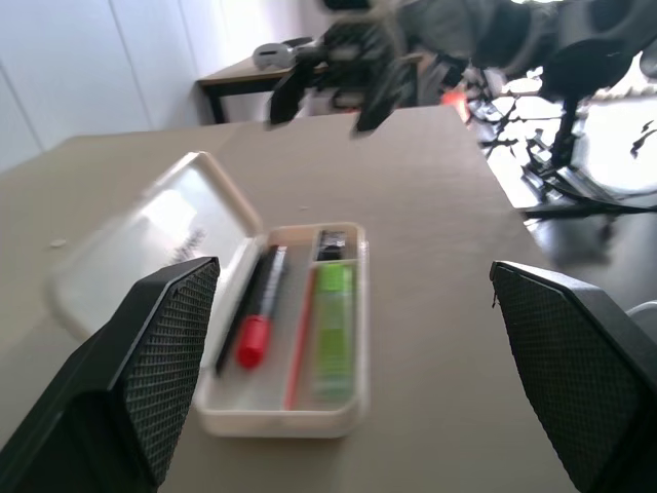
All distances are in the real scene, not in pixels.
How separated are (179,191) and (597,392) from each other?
0.866ft

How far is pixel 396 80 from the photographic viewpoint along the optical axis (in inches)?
11.23

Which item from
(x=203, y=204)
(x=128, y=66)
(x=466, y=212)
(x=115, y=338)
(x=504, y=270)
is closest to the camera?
(x=115, y=338)

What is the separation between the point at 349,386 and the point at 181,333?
16.6cm

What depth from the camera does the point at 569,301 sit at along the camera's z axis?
7.2 centimetres

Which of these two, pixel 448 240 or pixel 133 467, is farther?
pixel 448 240

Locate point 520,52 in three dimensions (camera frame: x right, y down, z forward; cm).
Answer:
(16.9, -17.3, 35.0)

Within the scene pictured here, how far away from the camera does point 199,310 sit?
9.0cm

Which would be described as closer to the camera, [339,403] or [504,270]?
[504,270]

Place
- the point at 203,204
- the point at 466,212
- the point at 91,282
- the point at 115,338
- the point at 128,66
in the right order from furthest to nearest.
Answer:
the point at 128,66 > the point at 466,212 > the point at 203,204 > the point at 91,282 > the point at 115,338

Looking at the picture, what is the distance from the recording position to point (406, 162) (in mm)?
550

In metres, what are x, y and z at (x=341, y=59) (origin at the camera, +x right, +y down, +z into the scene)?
(0.009, -0.142, 0.298)

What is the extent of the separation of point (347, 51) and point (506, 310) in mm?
258

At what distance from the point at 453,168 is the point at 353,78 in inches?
10.46

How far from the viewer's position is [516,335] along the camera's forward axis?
91 mm

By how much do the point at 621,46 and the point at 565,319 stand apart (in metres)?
0.381

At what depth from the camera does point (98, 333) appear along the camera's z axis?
2.58 inches

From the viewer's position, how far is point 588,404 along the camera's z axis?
6.6 centimetres

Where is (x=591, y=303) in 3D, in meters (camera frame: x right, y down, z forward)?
(0.046, 0.009, 0.070)

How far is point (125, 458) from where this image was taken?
62 mm

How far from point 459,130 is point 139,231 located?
1.897 feet

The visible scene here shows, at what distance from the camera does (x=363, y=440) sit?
0.199 m

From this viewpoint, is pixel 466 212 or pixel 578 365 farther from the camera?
pixel 466 212
